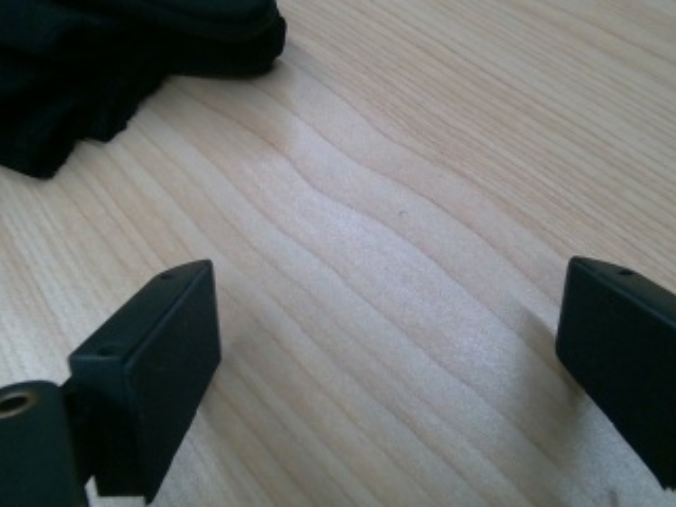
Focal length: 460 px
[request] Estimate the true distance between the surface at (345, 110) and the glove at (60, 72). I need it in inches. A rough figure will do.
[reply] About 3 inches apart.
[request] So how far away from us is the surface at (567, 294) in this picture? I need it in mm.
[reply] About 84 millimeters.
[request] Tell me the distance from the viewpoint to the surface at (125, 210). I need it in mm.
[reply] About 123 millimeters.
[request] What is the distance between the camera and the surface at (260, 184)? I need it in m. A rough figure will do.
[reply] I'd say 0.13 meters.
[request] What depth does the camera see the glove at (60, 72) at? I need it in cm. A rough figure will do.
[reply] Close to 13 centimeters.
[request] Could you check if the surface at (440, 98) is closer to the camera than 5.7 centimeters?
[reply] No
